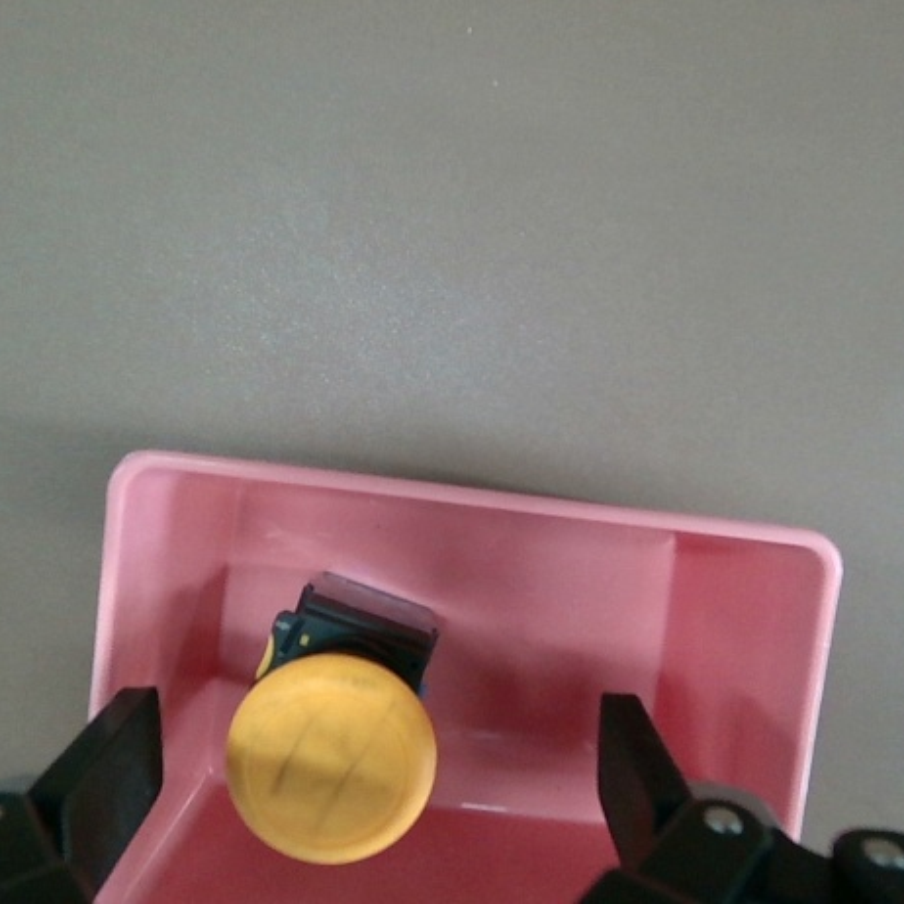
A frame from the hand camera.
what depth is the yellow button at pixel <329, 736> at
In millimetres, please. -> The yellow button at pixel <329, 736> appears at a camera distance of 133 millimetres.
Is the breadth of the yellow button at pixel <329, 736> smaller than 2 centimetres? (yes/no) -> no
